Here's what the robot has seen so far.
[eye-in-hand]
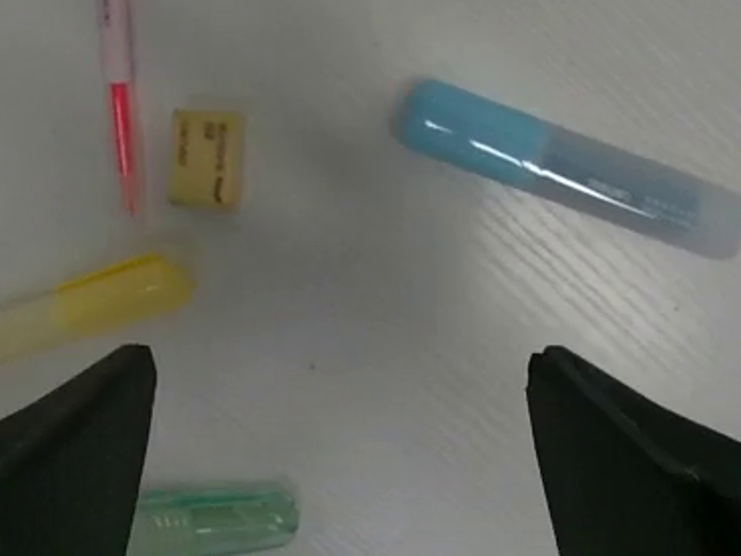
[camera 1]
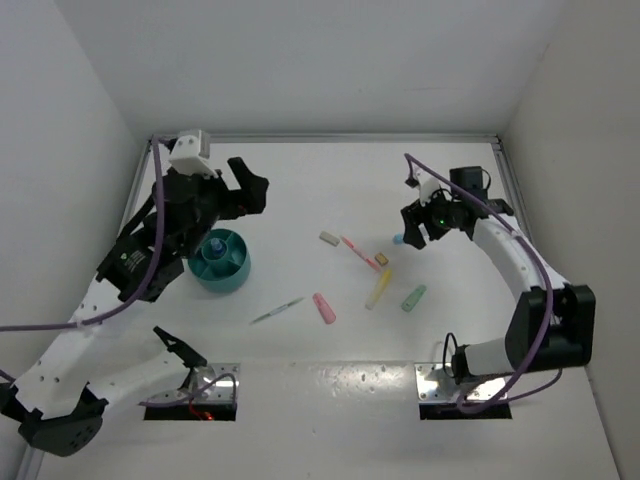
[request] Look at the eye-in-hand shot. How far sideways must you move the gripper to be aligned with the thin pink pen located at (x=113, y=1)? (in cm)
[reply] left by 7.7 cm
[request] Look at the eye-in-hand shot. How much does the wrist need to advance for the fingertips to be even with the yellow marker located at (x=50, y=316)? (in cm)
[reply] about 8.2 cm
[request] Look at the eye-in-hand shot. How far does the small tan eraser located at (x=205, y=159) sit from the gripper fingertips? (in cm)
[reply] about 13.2 cm
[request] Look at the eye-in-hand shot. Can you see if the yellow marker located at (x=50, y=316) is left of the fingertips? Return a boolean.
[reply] true
